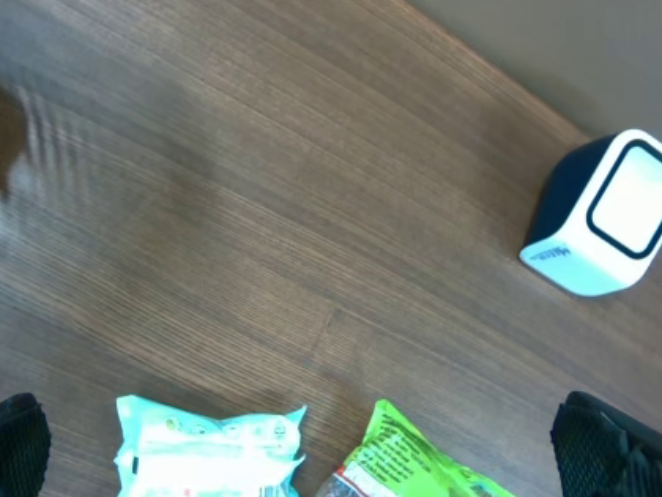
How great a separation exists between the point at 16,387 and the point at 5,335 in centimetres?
3.3

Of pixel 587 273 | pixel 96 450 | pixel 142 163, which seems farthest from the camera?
pixel 587 273

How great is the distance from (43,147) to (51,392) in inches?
6.36

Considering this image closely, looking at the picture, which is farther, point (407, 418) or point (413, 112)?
point (413, 112)

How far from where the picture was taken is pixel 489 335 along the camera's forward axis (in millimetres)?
441

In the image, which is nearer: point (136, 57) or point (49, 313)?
point (49, 313)

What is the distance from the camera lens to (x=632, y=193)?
420mm

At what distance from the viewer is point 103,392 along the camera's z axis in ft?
1.07

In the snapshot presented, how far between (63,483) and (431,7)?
1.562ft

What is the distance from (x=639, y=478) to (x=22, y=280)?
34.3 centimetres

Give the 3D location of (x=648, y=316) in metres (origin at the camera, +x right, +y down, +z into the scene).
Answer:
(0.309, 0.066, 0.512)

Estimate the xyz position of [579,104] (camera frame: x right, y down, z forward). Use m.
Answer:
(0.237, -0.138, 0.498)

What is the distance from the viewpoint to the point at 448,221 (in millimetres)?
444

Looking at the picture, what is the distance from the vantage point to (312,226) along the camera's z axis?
1.306 ft

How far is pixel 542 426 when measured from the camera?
1.467 feet

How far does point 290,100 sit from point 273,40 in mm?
52

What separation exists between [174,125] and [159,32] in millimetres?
74

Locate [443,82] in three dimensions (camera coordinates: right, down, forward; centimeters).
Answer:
(10.1, -15.0, 46.6)

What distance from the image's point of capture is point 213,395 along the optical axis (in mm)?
351

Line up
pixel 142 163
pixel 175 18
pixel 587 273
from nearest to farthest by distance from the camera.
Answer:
pixel 142 163, pixel 175 18, pixel 587 273

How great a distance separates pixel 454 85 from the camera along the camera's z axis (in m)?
0.47

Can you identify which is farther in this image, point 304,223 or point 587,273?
point 587,273

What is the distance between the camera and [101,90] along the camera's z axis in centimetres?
35.5
